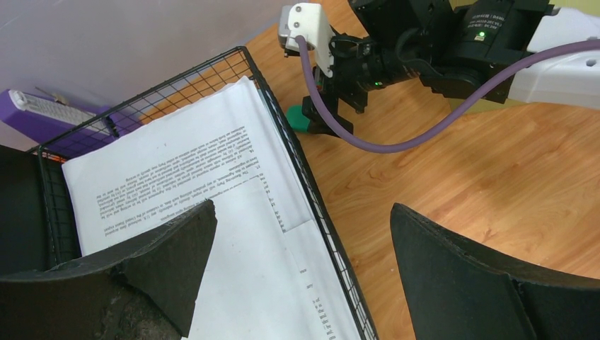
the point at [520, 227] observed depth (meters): 0.429
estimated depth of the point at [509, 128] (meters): 0.459
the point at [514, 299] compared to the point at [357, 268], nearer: point at [514, 299]
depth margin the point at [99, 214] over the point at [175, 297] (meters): 0.189
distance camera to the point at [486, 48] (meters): 0.256
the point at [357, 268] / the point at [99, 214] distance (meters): 0.335
